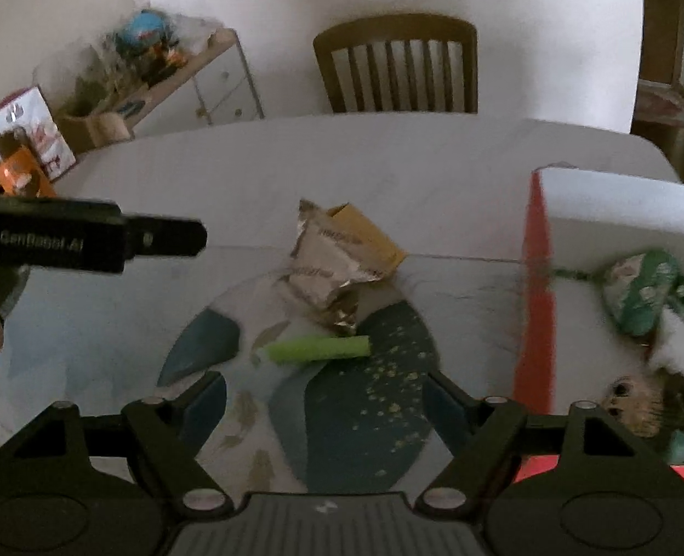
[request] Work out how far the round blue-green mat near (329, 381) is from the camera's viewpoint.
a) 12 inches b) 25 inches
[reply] a)
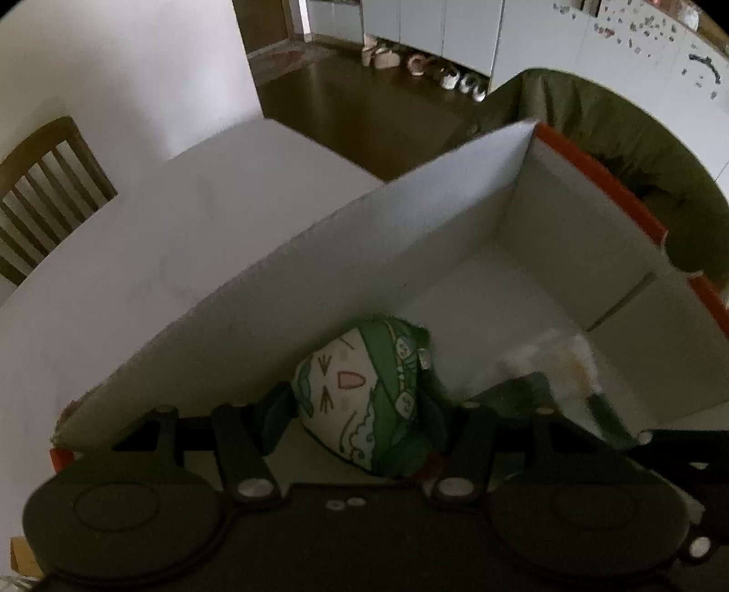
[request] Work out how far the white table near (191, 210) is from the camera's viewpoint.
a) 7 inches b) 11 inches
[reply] b)
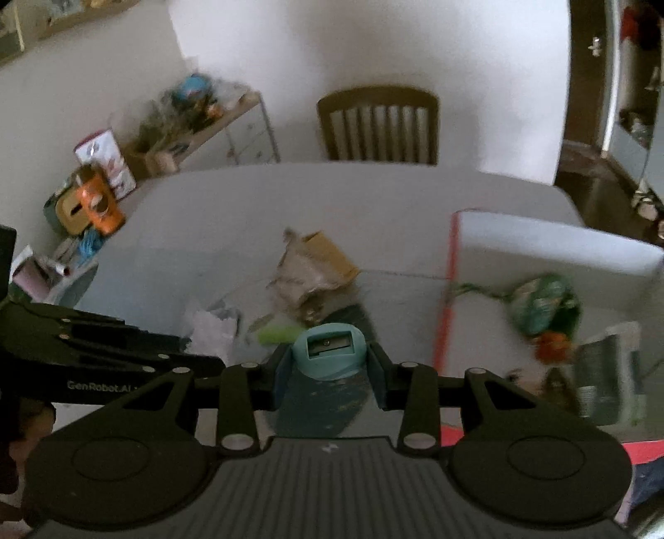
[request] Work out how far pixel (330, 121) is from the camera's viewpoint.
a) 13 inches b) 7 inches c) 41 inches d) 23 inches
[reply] c)
